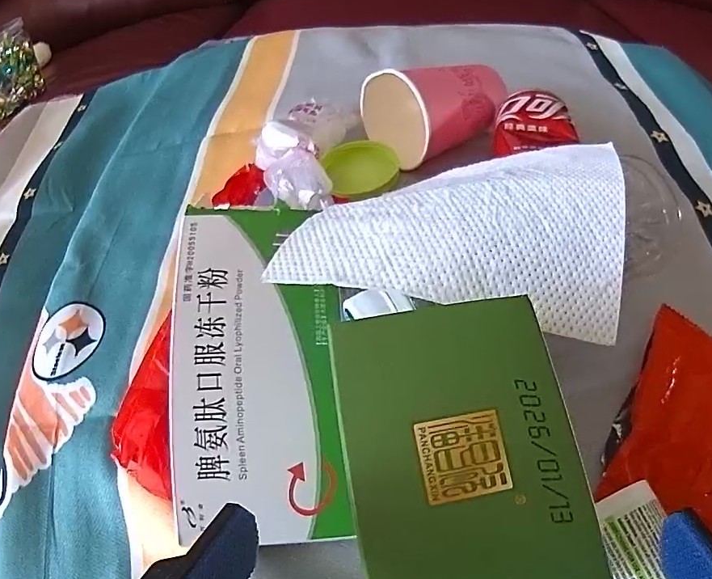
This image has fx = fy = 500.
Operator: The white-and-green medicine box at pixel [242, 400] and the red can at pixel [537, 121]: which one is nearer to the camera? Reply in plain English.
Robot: the white-and-green medicine box
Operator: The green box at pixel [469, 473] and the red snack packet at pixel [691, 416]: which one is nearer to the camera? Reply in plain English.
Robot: the green box
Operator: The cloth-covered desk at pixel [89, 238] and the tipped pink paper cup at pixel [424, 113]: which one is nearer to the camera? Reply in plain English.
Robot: the tipped pink paper cup
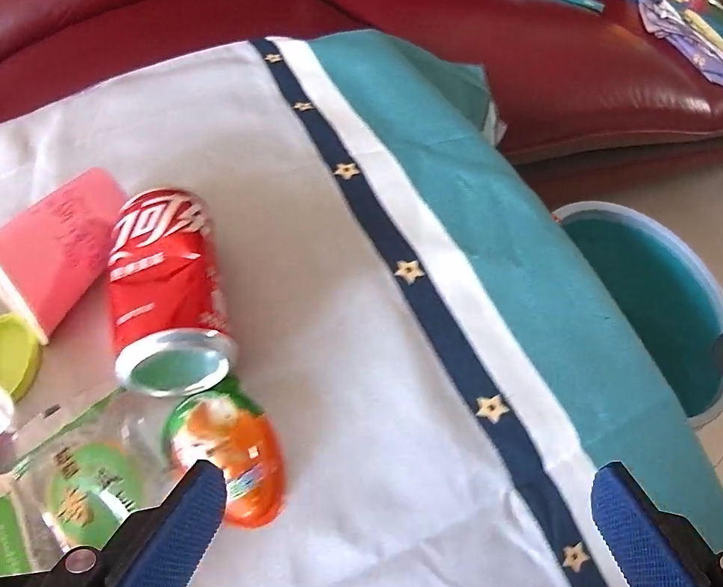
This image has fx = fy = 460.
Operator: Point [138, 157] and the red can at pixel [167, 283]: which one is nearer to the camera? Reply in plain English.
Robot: the red can at pixel [167, 283]
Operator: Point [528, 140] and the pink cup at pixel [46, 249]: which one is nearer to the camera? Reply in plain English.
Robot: the pink cup at pixel [46, 249]
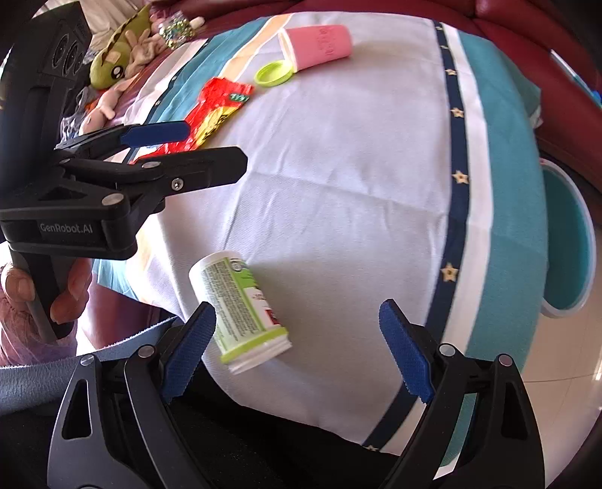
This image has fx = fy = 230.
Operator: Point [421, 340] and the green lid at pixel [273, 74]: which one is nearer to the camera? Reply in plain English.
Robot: point [421, 340]
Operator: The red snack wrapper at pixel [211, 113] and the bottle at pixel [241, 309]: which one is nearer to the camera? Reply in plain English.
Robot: the bottle
